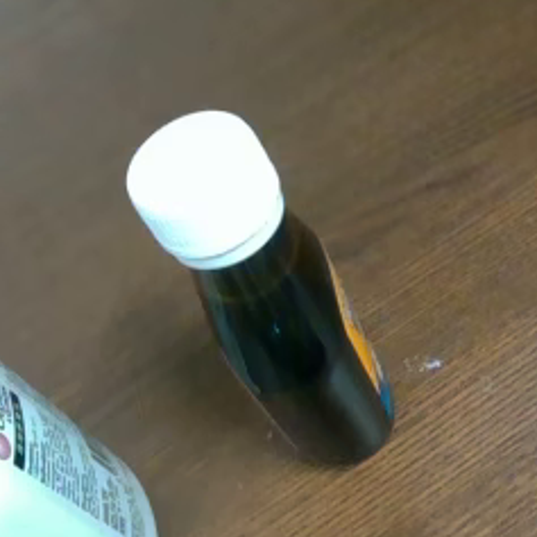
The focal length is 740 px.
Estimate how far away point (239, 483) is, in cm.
23.8
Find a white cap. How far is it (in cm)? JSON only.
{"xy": [205, 191], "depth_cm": 15.0}
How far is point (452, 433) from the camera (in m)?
0.226
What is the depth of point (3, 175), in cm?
38.7
